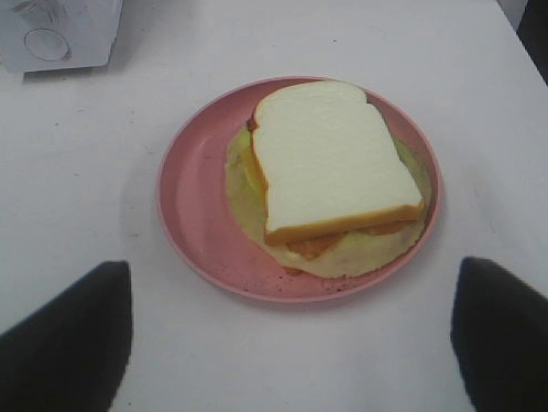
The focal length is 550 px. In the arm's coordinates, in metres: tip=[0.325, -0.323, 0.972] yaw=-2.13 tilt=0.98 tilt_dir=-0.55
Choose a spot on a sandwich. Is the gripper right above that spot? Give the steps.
Sandwich: pixel (326, 161)
Spot straight below the gripper: below the image
Error right in the image ≈ 0.026 m
Error up in the image ≈ 0.178 m
Image right, in the arm's axes = (cos(yaw), sin(yaw)) = (cos(-2.13), sin(-2.13)) = (-0.531, -0.848)
Image up, in the arm's axes = (-sin(yaw), cos(yaw)) = (0.848, -0.531)
Move = error right × image right + error up × image up = 0.026 × (-0.531, -0.848) + 0.178 × (0.848, -0.531) = (0.137, -0.117) m
Goal = tip + move = (0.325, -0.323) + (0.137, -0.117) = (0.462, -0.440) m
Length of the move = √(0.137² + (-0.117)²) = 0.180 m
Lined up (within 0.02 m)? 0.180 ≥ 0.02, so no
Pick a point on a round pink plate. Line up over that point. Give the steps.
Round pink plate: pixel (196, 202)
Spot straight below the gripper: below the image
Error right in the image ≈ -0.072 m
Error up in the image ≈ 0.174 m
Image right, in the arm's axes = (cos(yaw), sin(yaw)) = (cos(-2.13), sin(-2.13)) = (-0.531, -0.848)
Image up, in the arm's axes = (-sin(yaw), cos(yaw)) = (0.848, -0.531)
Move = error right × image right + error up × image up = -0.072 × (-0.531, -0.848) + 0.174 × (0.848, -0.531) = (0.186, -0.031) m
Goal = tip + move = (0.325, -0.323) + (0.186, -0.031) = (0.511, -0.354) m
Length of the move = √(0.186² + (-0.031)²) = 0.189 m
Lined up to begin with (within 0.02 m)? 0.189 ≥ 0.02, so no
